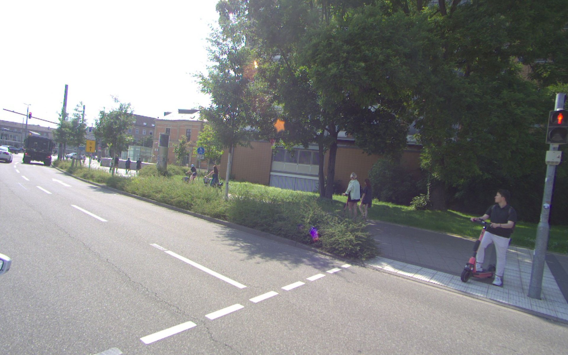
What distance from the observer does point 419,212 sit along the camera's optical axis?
643 inches

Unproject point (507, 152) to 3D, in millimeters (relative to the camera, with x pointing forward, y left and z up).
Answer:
(10929, -8329, 1190)

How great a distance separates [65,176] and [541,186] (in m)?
31.1

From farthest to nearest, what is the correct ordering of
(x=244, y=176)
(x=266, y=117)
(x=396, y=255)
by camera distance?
1. (x=244, y=176)
2. (x=266, y=117)
3. (x=396, y=255)

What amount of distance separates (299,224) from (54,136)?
39.4m

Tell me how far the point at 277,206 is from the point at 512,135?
947 centimetres

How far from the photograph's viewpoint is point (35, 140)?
33034mm

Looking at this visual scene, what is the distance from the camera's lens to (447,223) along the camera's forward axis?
12831 mm

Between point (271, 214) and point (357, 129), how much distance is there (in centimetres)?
633

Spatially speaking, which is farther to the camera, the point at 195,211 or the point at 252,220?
the point at 195,211

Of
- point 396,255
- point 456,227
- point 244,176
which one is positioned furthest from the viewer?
point 244,176

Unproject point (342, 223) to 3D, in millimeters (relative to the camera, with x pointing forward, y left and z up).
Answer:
(7418, -1452, -935)

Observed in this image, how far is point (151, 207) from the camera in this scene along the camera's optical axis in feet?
36.4

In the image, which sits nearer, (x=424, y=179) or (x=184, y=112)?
(x=424, y=179)

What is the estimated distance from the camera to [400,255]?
23.8ft

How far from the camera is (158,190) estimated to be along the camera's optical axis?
12.7m

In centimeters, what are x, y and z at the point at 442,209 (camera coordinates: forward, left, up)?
(1668, -900, -134)

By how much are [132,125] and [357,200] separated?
1418 centimetres

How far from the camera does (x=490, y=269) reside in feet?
19.8

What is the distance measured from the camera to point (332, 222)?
7.34 metres

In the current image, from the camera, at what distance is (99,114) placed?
16995mm

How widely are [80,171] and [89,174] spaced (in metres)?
4.40
